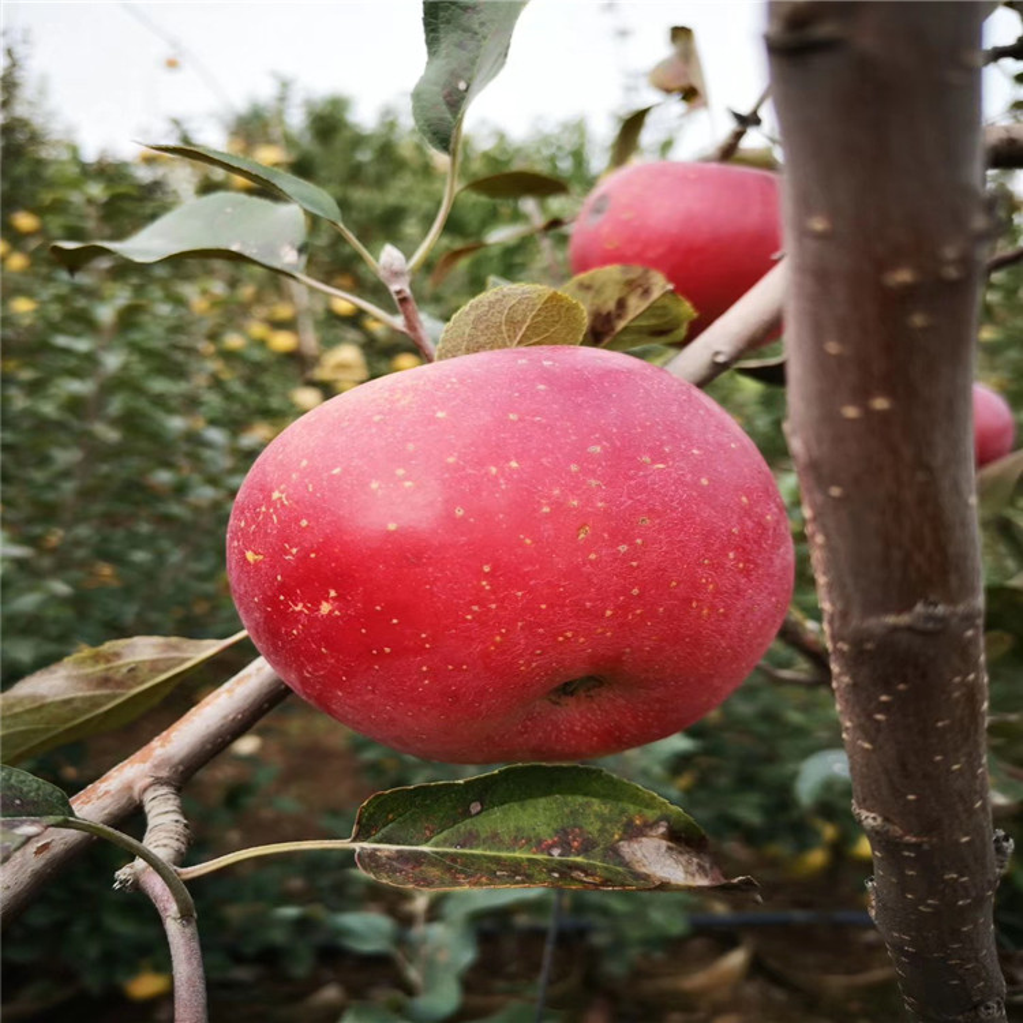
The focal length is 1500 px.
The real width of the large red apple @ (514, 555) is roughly 85 millimeters.
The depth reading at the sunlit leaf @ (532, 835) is 223 millimeters.
